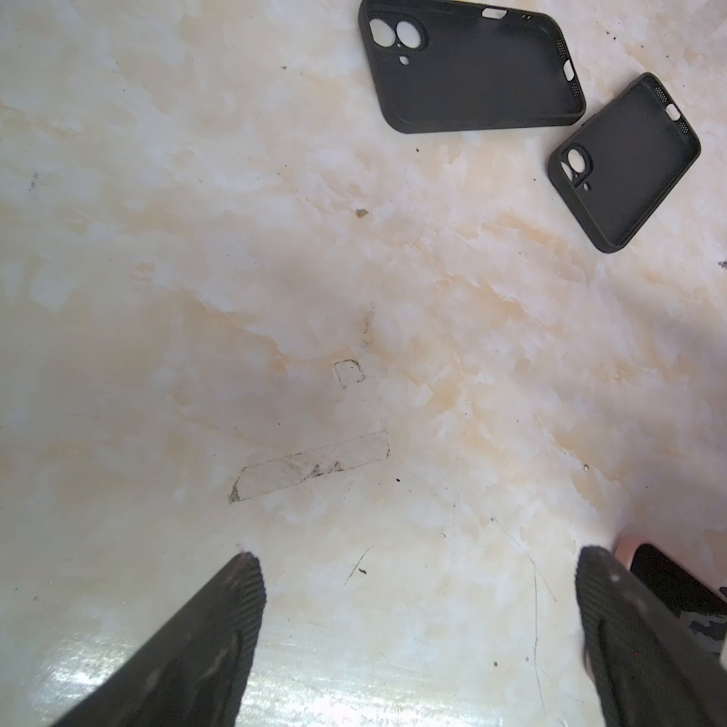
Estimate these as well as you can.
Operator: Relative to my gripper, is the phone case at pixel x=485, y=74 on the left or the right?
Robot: Right
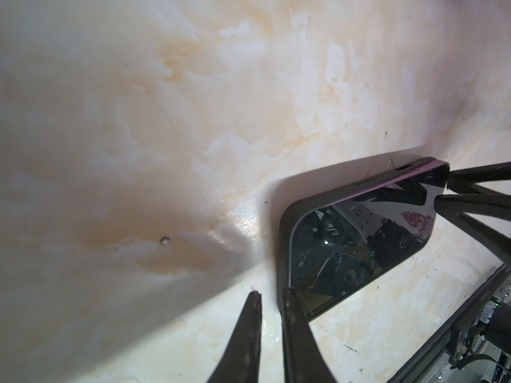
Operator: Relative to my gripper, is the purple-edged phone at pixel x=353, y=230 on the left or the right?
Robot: Right
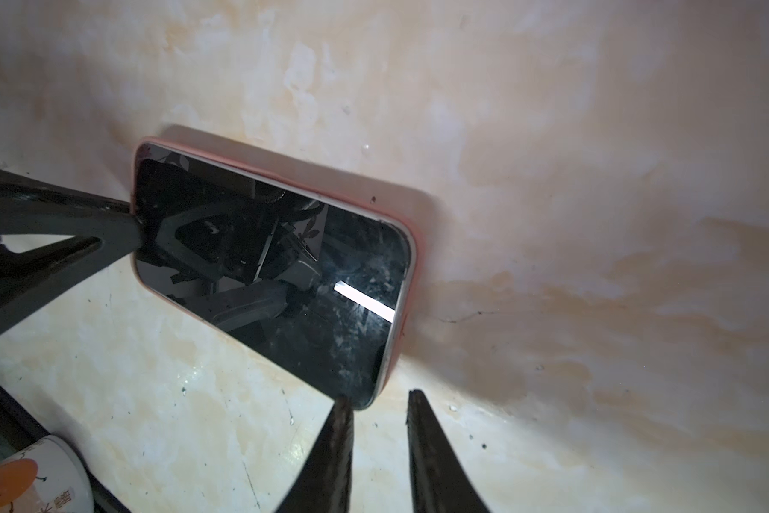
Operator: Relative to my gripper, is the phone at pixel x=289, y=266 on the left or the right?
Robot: Left
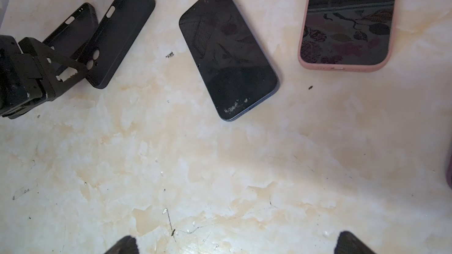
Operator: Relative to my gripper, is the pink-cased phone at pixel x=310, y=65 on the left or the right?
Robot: Right
